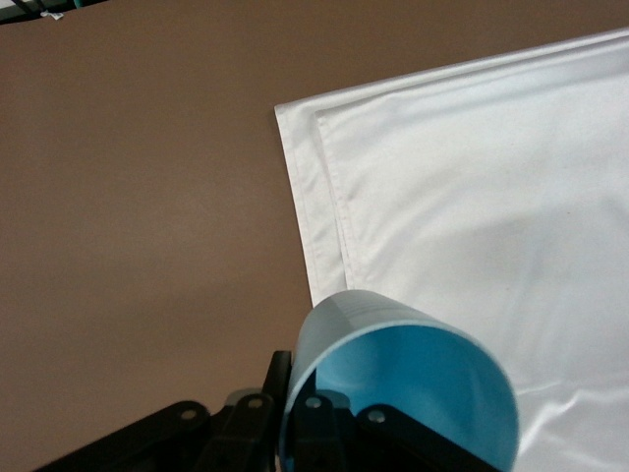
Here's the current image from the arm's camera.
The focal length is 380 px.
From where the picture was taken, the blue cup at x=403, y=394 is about 19 centimetres away.
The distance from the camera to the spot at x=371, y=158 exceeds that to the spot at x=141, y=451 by 32 centimetres.
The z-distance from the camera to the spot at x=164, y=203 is 43 centimetres.
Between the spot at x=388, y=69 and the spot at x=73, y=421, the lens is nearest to the spot at x=388, y=69.
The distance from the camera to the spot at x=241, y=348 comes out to 44 centimetres.
